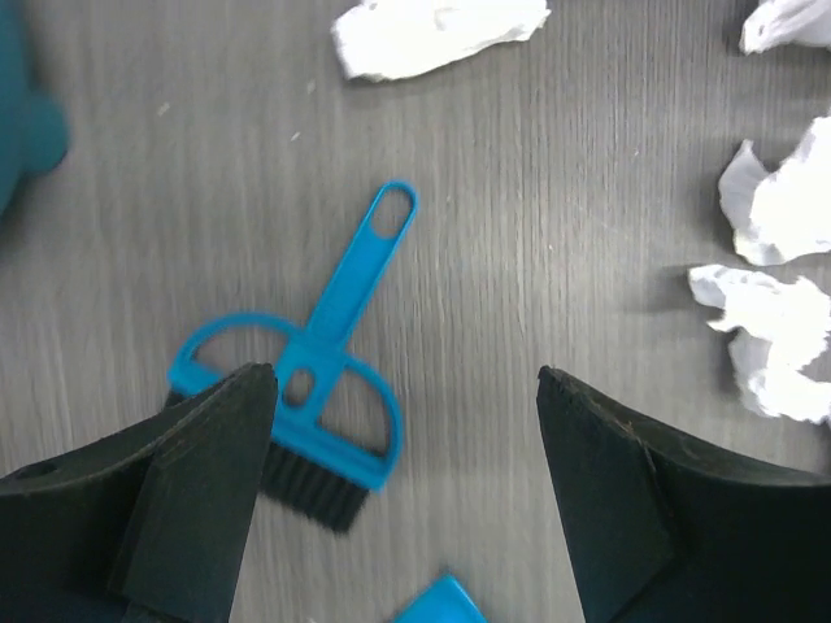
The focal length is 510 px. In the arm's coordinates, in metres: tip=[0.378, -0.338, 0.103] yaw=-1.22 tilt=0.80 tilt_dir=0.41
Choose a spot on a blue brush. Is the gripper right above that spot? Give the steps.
Blue brush: at (340, 305)
Going straight down, the gripper lands at: (417, 341)
Error right in the picture ≈ -0.033 m
Error up in the picture ≈ 0.016 m
Picture right, in the arm's axes = (cos(yaw), sin(yaw)) = (cos(-1.22), sin(-1.22)) = (0.344, -0.939)
Picture up, in the arm's axes = (-sin(yaw), cos(yaw)) = (0.939, 0.344)
Move = error right × picture right + error up × picture up = -0.033 × (0.344, -0.939) + 0.016 × (0.939, 0.344) = (0.004, 0.036) m
Goal = tip + move = (0.378, -0.338) + (0.004, 0.036) = (0.382, -0.302) m
Length of the move = √(0.004² + 0.036²) = 0.036 m
Lined up (within 0.02 m)? 0.036 ≥ 0.02, so no
